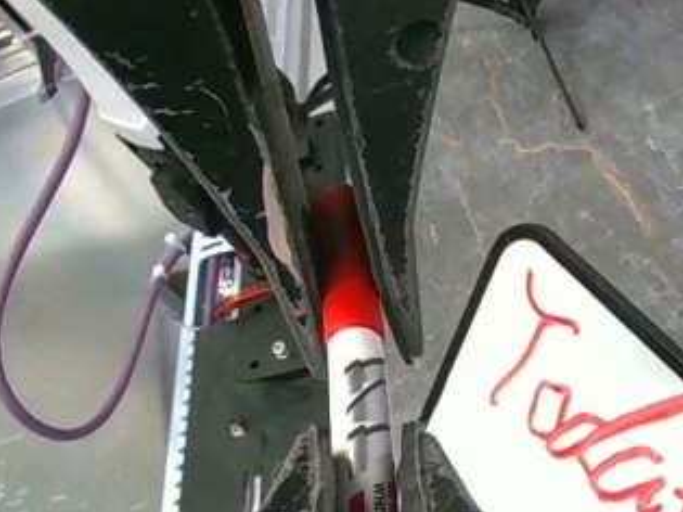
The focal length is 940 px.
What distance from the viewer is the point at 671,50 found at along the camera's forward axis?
562mm

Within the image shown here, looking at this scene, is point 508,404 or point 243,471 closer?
point 508,404

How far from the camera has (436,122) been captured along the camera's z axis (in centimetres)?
61.7

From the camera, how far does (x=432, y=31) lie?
0.138 meters

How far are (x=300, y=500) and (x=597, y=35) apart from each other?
21.45 inches

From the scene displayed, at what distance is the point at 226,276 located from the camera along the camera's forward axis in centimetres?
62.1

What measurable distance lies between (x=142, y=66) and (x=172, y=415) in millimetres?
470

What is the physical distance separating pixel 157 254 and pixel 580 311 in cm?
41.5

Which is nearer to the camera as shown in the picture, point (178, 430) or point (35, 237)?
point (178, 430)

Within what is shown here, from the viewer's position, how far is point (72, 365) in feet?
2.118

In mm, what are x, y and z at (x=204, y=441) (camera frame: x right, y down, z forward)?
(-80, 110, 552)

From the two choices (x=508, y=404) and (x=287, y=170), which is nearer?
(x=287, y=170)

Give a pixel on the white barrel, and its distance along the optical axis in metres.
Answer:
(356,404), 0.152 metres

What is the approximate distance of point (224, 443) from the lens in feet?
1.785

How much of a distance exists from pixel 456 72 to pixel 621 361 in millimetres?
372

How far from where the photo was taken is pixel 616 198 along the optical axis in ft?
1.709

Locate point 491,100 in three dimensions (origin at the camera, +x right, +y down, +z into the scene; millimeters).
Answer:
(96, -98, 605)

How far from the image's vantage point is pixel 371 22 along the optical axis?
132 millimetres
